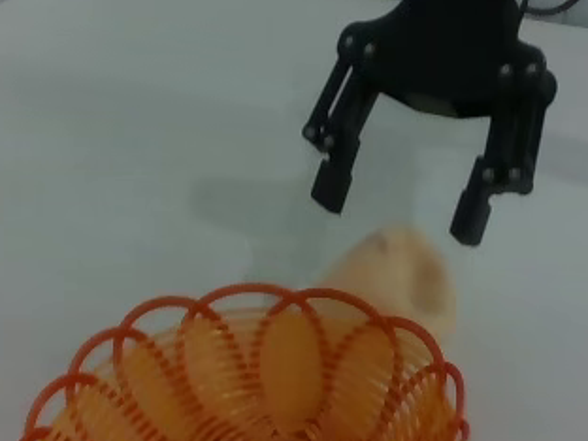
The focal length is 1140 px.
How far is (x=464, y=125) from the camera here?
72.2cm

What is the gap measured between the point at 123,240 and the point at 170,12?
35.1 cm

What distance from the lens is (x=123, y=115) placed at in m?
0.69

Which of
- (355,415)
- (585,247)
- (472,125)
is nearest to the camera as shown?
(355,415)

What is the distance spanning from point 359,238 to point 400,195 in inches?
2.32

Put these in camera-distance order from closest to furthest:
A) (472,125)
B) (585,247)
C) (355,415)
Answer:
(355,415)
(585,247)
(472,125)

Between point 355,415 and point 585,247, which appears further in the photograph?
point 585,247

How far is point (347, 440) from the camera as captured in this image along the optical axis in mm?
413

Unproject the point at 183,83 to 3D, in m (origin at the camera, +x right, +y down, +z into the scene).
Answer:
(-0.071, -0.089, 0.740)

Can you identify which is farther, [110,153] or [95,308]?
[110,153]

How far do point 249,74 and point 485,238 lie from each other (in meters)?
0.24

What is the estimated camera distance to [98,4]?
868mm

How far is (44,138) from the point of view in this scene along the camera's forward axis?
649 millimetres

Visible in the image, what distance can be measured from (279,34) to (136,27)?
0.10 m

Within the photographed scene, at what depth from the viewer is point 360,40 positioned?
465mm

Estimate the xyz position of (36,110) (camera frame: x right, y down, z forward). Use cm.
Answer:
(-15.4, -6.6, 68.3)

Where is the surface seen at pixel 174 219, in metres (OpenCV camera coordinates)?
(-0.061, 0.000, 0.580)

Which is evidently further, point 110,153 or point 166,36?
point 166,36

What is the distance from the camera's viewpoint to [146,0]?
887 mm

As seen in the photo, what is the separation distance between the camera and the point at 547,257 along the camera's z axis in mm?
580

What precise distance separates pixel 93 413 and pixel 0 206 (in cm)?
21.2

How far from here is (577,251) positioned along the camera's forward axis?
589mm

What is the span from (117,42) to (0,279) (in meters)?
0.32
